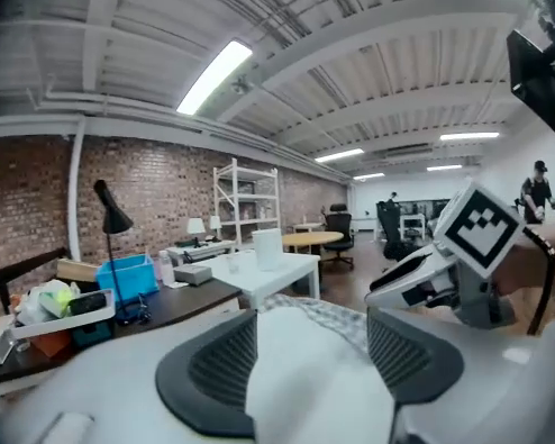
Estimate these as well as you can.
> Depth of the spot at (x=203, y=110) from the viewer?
8.7 feet
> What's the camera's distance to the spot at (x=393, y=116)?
8.7 feet
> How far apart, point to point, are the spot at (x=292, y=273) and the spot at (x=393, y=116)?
12.3 feet
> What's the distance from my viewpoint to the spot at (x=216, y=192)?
9.7 feet
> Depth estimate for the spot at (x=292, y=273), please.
3.0 feet
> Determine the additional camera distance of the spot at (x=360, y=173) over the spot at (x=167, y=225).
9.4 feet
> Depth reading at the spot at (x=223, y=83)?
6.7 feet
